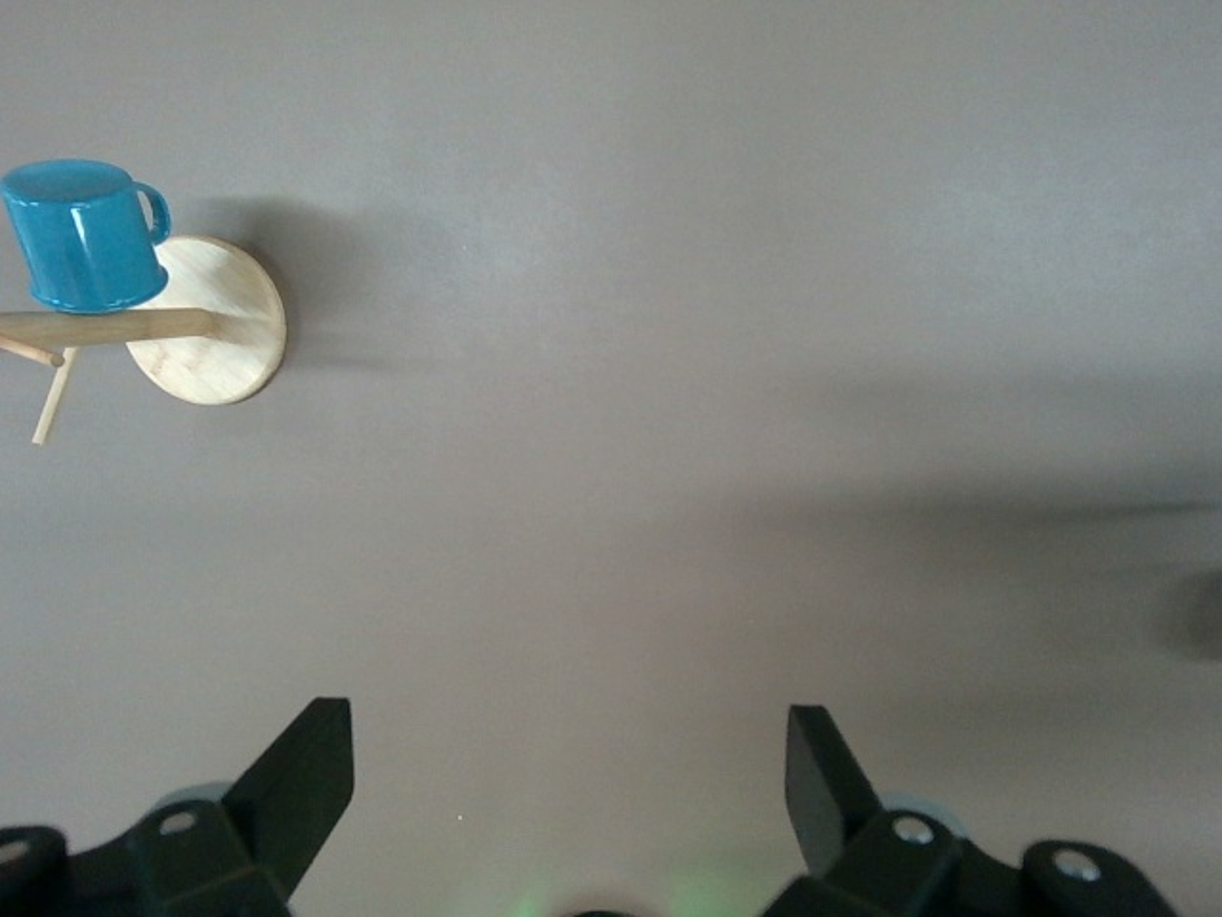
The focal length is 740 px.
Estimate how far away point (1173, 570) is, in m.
0.583
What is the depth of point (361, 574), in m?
0.626
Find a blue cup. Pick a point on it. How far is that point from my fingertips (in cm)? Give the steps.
Where the fingertips would meet: at (570, 746), depth ≈ 16.4 cm
Blue cup: at (86, 239), depth ≈ 42.8 cm
Forward = object depth - fingertip depth = 42.8 - 16.4 = 26.4 cm
Right of the fingertips ≈ -29.9 cm
Down from the fingertips ≈ -19.5 cm
Distance = √(forward² + right² + down²) = √(26.4² + (-29.9)² + (-19.5)²) = 44.4 cm
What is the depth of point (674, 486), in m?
0.592
